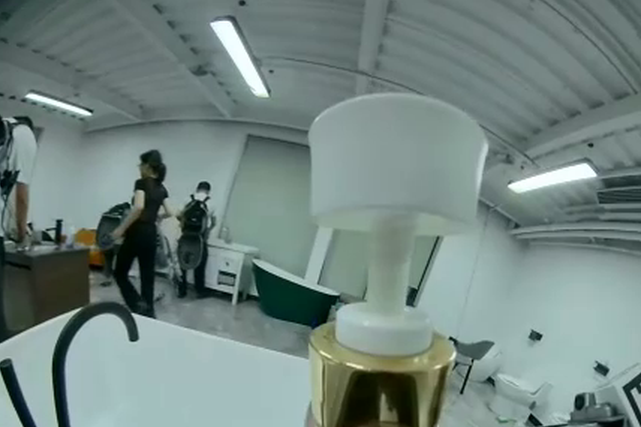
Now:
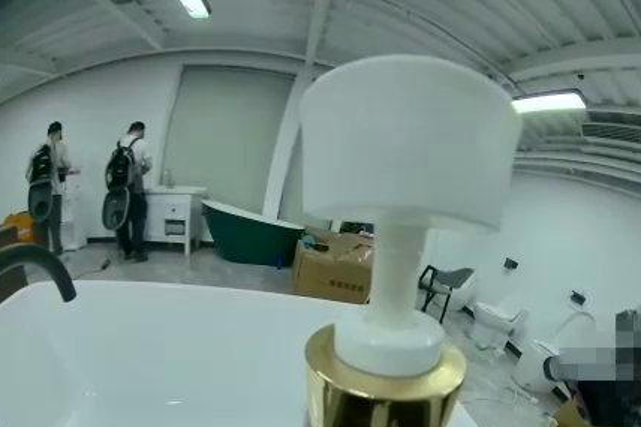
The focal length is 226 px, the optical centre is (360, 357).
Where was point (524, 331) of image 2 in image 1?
[546, 404]
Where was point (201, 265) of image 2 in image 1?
[244, 316]
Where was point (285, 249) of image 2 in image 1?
[320, 311]
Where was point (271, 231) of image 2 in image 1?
[310, 295]
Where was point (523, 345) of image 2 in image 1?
[545, 418]
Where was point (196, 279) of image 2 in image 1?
[237, 328]
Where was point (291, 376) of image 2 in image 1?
out of view
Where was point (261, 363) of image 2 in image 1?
[273, 412]
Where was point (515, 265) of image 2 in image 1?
[540, 337]
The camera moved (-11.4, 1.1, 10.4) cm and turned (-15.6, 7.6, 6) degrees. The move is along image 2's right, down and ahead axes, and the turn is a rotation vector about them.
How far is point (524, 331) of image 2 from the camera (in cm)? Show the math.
Match in image 1: (546, 404)
Lens distortion: too large to triangulate
Estimated depth ≈ 273.1 cm
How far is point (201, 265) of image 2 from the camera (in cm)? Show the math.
Match in image 1: (244, 316)
Lens distortion: too large to triangulate
Estimated depth ≈ 213.1 cm
